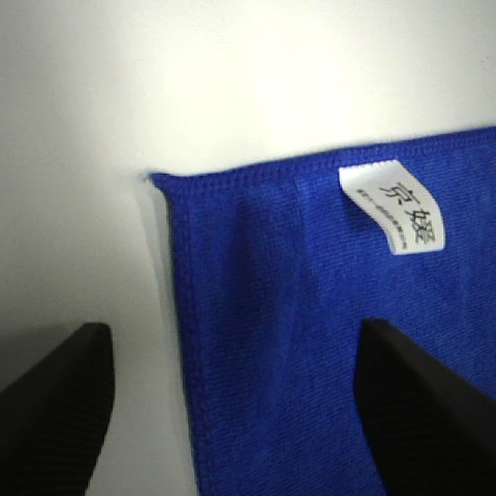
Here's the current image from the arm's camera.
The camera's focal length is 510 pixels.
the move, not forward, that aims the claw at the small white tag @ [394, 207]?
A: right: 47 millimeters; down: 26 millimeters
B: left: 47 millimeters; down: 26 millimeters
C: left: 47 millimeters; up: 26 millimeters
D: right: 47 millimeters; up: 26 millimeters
D

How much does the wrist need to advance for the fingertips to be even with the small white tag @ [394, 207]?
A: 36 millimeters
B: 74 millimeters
A

